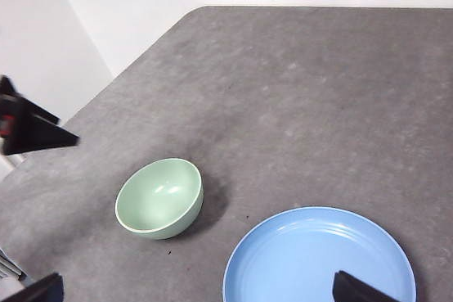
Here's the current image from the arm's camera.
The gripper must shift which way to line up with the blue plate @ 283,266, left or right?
Right
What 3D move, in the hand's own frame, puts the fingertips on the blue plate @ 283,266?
Right: 10.3 cm, down: 16.9 cm, forward: 27.9 cm
